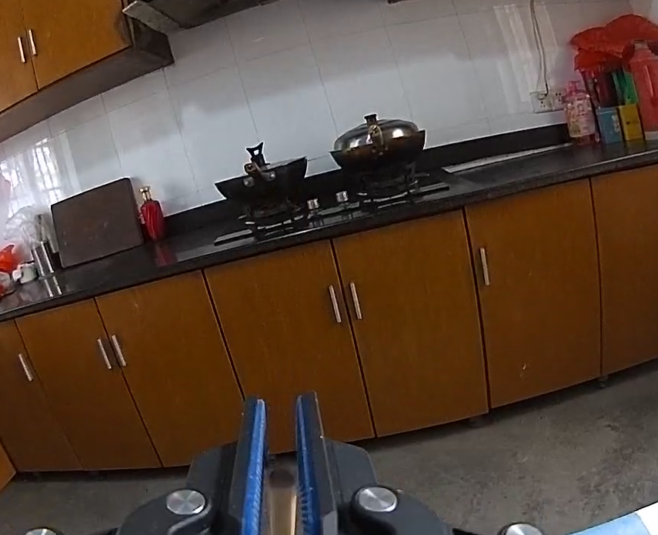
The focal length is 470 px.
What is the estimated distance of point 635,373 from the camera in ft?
4.689

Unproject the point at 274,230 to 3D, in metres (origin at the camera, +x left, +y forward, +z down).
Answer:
(0.159, 1.387, -0.109)

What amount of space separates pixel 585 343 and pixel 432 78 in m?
1.107

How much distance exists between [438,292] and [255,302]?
524 mm

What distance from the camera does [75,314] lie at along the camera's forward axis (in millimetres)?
1377

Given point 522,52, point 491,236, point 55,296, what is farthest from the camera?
point 522,52

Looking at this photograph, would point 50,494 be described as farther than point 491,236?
Yes

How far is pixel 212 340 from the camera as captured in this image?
1.386 m

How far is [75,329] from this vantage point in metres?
1.392

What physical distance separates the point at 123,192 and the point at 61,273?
17.35 inches

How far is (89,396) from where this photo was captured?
1.459 meters

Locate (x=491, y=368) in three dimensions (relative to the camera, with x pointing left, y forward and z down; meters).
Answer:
(-0.507, 1.392, 0.305)

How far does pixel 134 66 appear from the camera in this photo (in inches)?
62.09

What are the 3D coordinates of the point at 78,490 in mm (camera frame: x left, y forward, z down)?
(959, 1516, 869)

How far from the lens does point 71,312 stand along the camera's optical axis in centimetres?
137.6

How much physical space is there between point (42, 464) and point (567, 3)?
9.553 feet

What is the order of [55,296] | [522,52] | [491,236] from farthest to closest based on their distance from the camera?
[522,52] > [55,296] > [491,236]

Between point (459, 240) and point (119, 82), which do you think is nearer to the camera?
point (459, 240)

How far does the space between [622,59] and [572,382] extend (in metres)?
1.186

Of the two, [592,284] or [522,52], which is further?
[522,52]

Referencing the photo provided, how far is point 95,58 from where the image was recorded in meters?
1.366

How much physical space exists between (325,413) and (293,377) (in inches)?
6.41

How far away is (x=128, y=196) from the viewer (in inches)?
71.14
